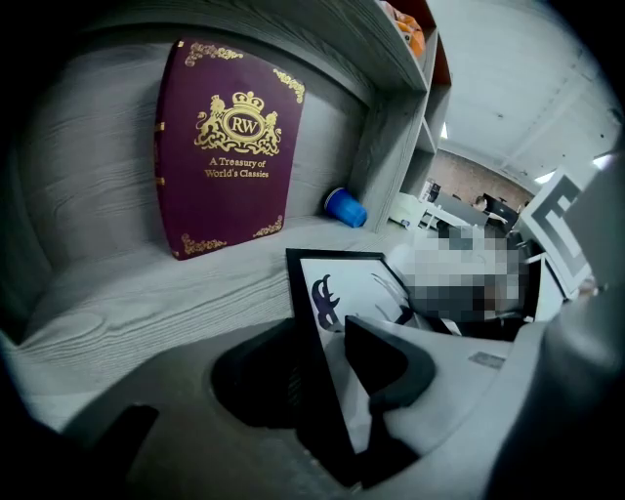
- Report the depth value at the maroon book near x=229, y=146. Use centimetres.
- About 11.9 cm from the camera.
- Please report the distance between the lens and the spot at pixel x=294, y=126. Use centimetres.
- The spot at pixel x=294, y=126 sits about 15.7 cm away.
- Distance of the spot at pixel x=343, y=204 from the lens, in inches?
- Depth: 12.3 in.
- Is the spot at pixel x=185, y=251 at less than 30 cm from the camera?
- Yes
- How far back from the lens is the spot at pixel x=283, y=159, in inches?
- I'd say 6.9 in.
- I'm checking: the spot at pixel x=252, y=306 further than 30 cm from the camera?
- No
